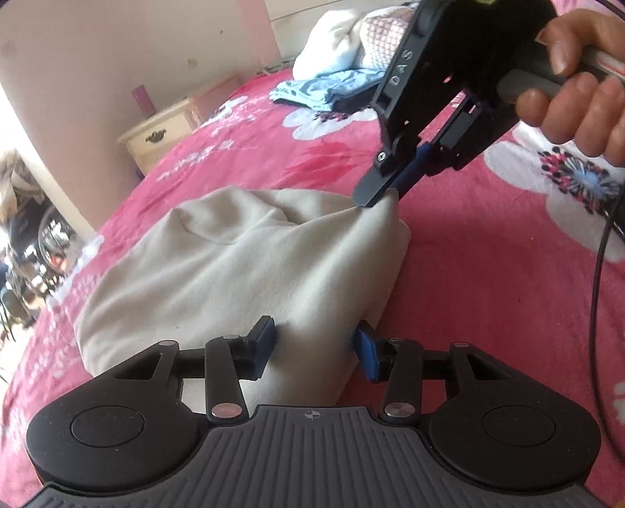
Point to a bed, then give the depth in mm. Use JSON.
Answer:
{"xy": [250, 156], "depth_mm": 450}

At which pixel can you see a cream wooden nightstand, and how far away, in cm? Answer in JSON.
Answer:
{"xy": [164, 131], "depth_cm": 107.2}

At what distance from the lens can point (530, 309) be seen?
151 millimetres

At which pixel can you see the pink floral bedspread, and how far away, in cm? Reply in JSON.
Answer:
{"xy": [469, 254], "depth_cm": 19.7}

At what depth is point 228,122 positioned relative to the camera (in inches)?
25.31

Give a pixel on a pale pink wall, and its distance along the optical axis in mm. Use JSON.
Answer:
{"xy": [117, 51], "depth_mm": 1058}

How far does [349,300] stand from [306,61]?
27.71 inches

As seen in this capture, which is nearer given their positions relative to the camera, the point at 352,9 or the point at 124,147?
the point at 352,9

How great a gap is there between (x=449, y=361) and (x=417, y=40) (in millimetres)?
132

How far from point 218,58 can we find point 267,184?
1.284 m

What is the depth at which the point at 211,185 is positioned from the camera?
0.420 metres

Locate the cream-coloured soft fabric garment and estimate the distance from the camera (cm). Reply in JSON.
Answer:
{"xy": [234, 266], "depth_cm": 18.4}

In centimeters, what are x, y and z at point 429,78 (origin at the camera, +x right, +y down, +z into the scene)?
(5.6, -8.4, 11.4)

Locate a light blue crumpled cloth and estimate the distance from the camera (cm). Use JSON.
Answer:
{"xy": [332, 88], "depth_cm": 46.2}

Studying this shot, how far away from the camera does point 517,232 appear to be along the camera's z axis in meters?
0.194

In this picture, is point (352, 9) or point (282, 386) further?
point (352, 9)

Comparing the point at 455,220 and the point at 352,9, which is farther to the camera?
the point at 352,9

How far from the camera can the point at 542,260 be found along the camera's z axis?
0.170 m

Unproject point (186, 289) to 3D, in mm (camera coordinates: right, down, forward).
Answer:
(-91, 27, 194)

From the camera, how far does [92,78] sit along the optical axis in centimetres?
99.8

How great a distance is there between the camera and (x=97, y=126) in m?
1.107

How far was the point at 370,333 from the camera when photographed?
119 millimetres

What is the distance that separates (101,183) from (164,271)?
56.90 inches
